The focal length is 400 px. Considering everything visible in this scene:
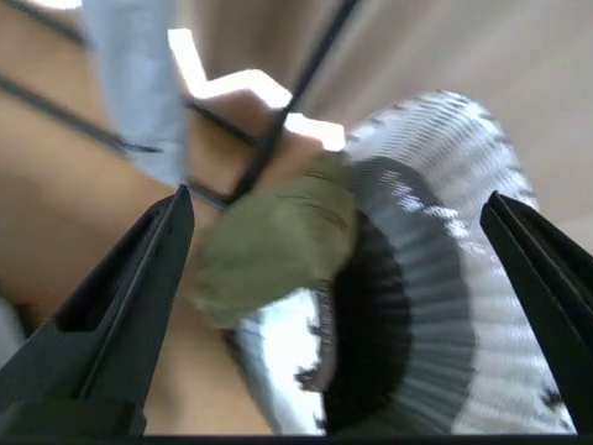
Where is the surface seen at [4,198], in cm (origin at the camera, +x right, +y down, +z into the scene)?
(-49.2, -4.1, 68.9)

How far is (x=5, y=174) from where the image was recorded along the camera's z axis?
27.38 inches

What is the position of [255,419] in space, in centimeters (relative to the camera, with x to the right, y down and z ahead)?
(-7.6, 36.8, 74.7)

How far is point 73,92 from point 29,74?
7.6 cm

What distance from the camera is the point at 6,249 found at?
0.677 m

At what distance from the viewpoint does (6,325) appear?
44.9cm

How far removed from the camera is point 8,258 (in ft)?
2.213

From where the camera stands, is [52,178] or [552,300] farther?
[52,178]

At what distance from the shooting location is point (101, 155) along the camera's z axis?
2.451ft

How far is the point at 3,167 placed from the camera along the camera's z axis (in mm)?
696

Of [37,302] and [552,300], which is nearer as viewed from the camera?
[552,300]

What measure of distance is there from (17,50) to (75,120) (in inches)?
6.24

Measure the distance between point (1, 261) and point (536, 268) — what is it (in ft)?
2.593

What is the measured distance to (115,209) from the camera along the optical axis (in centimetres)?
73.9

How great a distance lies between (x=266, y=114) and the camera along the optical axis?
866 mm

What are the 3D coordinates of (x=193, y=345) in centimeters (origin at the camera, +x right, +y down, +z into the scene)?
(-18.7, 22.5, 73.8)

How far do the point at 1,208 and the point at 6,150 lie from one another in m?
0.102

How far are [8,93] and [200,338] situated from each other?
55.1cm

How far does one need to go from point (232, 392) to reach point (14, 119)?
2.044 ft

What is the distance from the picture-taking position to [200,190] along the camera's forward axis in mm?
790
